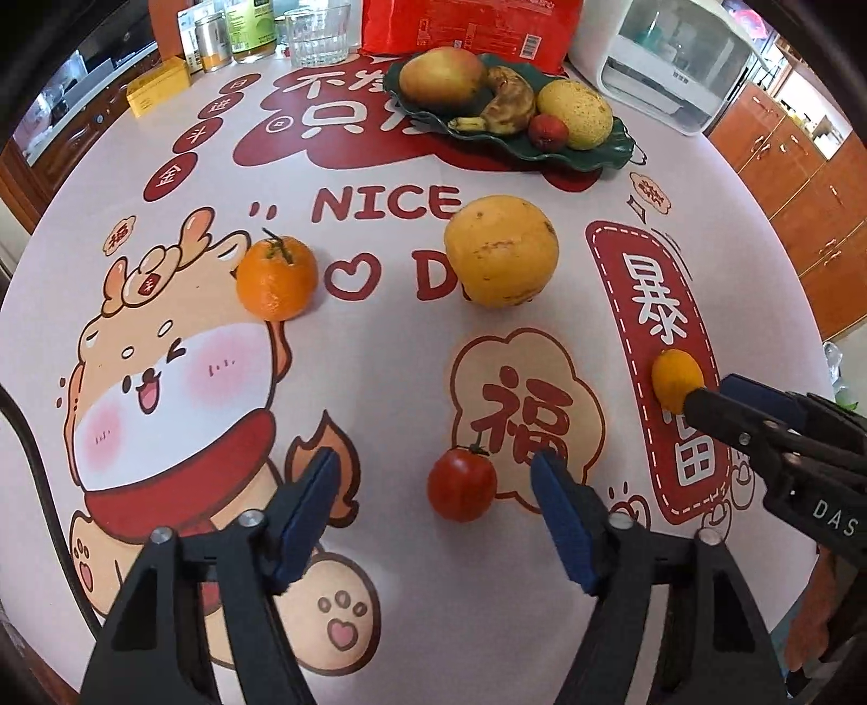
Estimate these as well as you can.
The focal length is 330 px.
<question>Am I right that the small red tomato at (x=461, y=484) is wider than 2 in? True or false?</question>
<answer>false</answer>
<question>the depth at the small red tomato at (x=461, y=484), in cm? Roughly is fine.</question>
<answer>12 cm</answer>
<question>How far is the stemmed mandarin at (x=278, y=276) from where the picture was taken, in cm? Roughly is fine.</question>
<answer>12 cm</answer>
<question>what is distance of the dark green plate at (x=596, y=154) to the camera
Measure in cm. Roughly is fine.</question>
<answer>22 cm</answer>
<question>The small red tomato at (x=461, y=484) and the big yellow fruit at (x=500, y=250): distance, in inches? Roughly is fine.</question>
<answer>4 in</answer>
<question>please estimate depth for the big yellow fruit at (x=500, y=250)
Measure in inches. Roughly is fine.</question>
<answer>5 in</answer>
